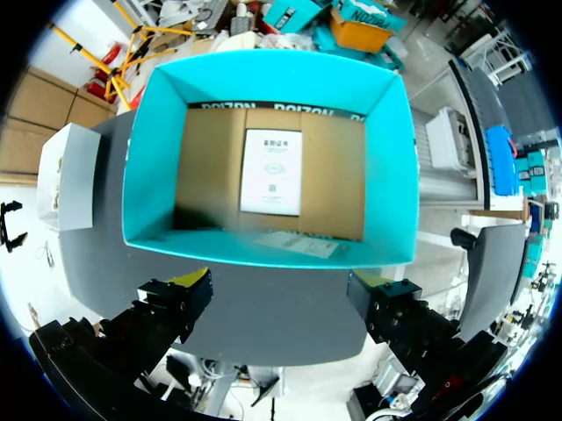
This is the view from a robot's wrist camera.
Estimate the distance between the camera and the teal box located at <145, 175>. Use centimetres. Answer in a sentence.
The camera is separated from the teal box located at <145, 175> by 23.4 centimetres.
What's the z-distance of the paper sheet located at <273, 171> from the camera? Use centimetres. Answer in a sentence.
In camera coordinates, the paper sheet located at <273, 171> has a depth of 34.5 centimetres.
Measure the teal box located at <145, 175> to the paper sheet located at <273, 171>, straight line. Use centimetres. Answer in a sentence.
Measured point to point, the teal box located at <145, 175> and the paper sheet located at <273, 171> are 22.9 centimetres apart.
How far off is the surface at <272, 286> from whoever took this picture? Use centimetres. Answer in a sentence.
The z-distance from the camera to the surface at <272, 286> is 35.0 centimetres.
